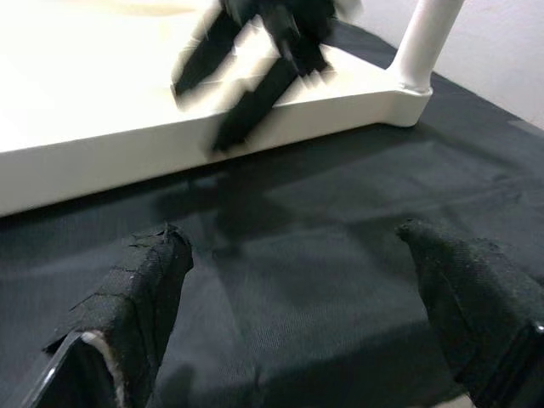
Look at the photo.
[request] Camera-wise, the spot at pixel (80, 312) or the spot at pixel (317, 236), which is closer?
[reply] Going with the spot at pixel (80, 312).
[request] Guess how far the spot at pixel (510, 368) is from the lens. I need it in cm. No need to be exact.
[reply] Somewhere near 6 cm.
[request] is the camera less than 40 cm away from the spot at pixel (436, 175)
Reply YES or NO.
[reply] YES
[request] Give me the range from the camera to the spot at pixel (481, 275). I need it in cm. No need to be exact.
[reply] 7 cm, roughly.
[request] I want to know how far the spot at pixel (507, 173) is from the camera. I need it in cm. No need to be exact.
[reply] The camera is 31 cm from the spot at pixel (507, 173).
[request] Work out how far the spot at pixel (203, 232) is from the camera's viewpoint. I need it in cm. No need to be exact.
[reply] Around 20 cm.
